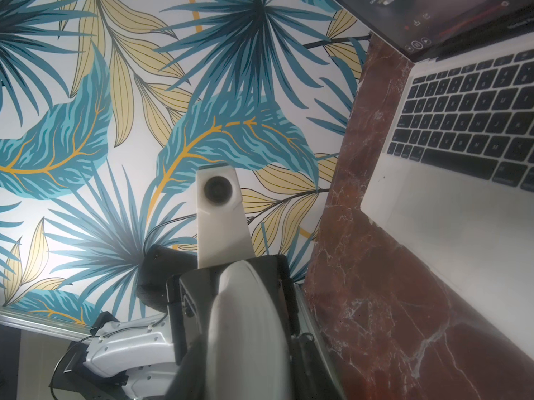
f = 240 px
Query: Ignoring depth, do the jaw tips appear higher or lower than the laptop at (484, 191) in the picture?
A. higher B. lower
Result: B
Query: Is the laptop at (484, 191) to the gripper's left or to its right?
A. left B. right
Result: B
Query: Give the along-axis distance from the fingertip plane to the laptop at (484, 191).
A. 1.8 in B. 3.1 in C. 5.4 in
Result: C
